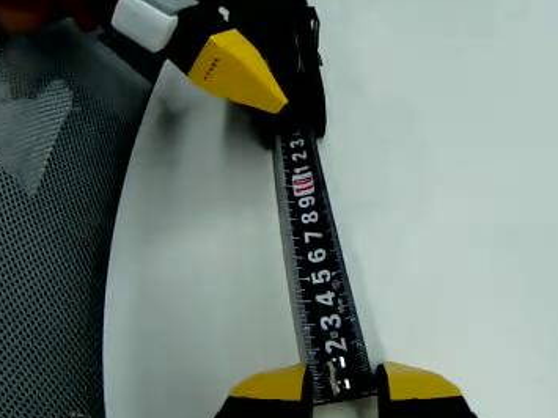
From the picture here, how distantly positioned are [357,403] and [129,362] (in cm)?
11.8

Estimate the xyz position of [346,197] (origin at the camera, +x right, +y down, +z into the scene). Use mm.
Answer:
(35, -6, 170)

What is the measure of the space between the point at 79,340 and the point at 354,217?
0.182 metres

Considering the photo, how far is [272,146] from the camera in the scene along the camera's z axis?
19.6 cm

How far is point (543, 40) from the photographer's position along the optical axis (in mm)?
210

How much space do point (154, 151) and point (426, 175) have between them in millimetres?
188

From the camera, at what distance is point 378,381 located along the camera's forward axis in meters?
0.103

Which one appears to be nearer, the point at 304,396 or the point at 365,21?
the point at 304,396

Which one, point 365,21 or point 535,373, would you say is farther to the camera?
point 365,21

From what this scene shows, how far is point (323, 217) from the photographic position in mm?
148

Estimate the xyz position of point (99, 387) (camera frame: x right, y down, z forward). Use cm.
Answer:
(-11.6, 10.5, 16.1)

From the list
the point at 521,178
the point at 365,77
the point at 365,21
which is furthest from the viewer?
the point at 365,21

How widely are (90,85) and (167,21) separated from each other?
0.543 ft

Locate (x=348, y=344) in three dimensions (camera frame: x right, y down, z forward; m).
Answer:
(0.024, 0.051, 0.116)

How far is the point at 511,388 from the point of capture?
0.098 m

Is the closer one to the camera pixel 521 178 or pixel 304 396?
pixel 304 396

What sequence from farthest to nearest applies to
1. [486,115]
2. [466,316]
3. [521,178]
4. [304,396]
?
[486,115] → [521,178] → [466,316] → [304,396]

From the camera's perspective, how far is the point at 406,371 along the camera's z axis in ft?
0.300

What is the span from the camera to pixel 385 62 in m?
0.227

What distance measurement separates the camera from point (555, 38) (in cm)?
20.9

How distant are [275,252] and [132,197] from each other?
0.116m

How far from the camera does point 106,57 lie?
262mm

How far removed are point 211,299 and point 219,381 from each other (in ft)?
0.133
